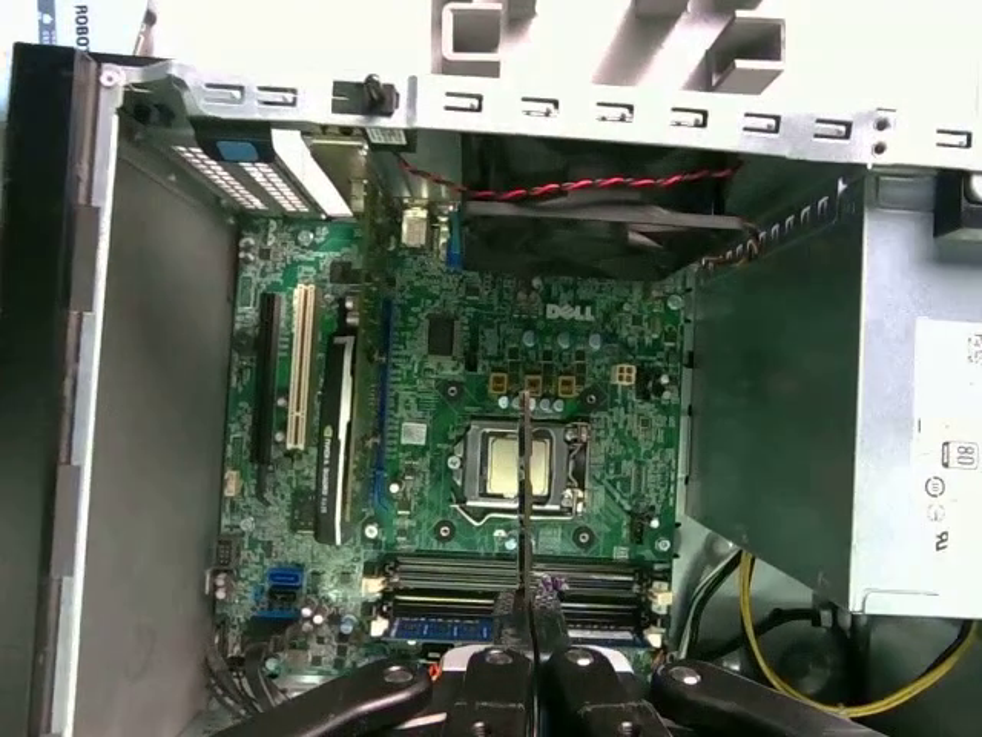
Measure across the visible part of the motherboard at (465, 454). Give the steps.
True size ≈ 24.1 cm
Edge pixels: (227, 440), (675, 467)
Size in pixels = √((675 − 227)² + (467 − 440)²) = 449 px
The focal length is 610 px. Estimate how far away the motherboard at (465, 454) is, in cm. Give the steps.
Distance from the camera = focal length × true size ÷ size in pixels = 610 × 24.1 ÷ 449 = 32.7 cm
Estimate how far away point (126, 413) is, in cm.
23.6
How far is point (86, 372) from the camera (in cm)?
17.6
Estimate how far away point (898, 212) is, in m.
0.193
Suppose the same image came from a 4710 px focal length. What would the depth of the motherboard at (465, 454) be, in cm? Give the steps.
Distance from the camera = focal length × true size ÷ size in pixels = 4710 × 24.1 ÷ 449 = 252.8 cm
